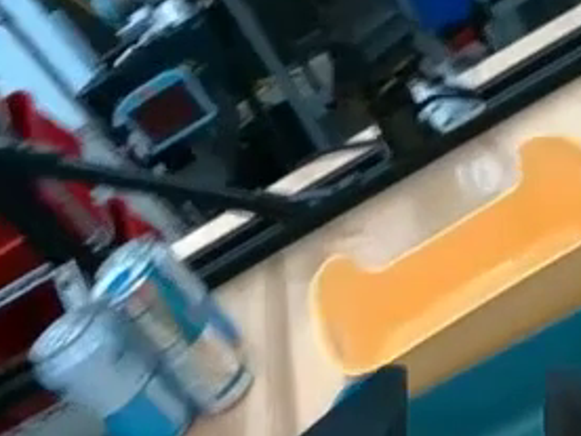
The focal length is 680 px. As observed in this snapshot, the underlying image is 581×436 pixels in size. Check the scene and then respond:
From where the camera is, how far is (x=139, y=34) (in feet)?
9.570

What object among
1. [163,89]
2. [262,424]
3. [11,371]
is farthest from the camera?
[163,89]

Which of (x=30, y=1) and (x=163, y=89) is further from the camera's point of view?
(x=30, y=1)

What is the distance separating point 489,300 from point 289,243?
0.407m

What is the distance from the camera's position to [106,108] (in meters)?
2.833

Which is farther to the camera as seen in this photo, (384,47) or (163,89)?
(163,89)

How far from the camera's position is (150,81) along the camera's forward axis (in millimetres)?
2772

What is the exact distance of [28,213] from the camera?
717 millimetres

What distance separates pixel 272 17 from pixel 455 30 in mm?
809

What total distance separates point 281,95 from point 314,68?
0.211m

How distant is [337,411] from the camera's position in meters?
0.084

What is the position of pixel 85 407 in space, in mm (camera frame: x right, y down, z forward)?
(-152, 145, 541)

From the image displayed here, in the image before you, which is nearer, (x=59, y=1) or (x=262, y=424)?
(x=262, y=424)

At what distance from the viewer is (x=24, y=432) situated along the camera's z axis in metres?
1.991

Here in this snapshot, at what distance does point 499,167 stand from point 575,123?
0.266ft

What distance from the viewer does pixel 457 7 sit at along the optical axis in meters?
2.798

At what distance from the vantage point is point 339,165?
0.824 metres

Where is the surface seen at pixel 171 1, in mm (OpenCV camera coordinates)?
(-447, -848, 2875)

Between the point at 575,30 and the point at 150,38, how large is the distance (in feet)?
7.512

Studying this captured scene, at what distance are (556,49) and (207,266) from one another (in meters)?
0.450

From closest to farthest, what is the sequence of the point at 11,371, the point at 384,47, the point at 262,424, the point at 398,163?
the point at 262,424, the point at 384,47, the point at 398,163, the point at 11,371

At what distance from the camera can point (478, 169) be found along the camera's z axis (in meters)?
0.641

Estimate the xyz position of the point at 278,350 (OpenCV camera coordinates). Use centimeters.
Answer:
(-0.8, 11.4, 58.9)
